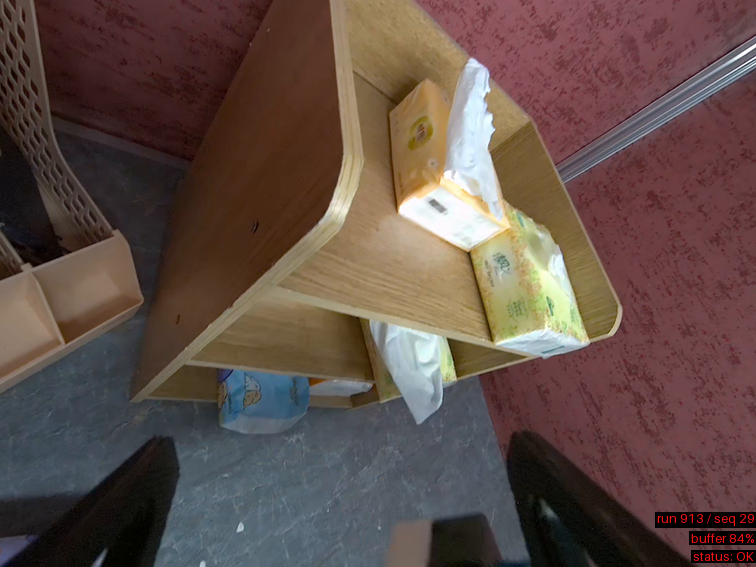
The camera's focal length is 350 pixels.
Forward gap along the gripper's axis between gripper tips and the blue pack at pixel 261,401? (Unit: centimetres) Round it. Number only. 24
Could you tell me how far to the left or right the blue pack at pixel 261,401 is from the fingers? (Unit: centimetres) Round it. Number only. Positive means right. -10
